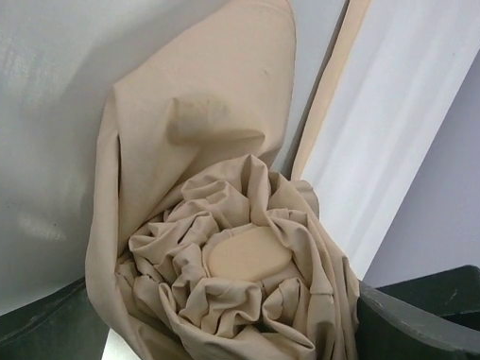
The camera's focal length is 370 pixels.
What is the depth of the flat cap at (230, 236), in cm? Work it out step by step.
Real span ≈ 7.1 cm
Edge pixels: (86, 272), (316, 216)
Span in the image = √((316 - 86)² + (272 - 216)²) = 237 px
Depth = focal length · real span / span in the image = 370 · 7.1 / 237 = 11.1 cm
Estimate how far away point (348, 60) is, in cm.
23.7
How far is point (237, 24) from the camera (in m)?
0.14
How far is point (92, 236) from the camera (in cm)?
10.8
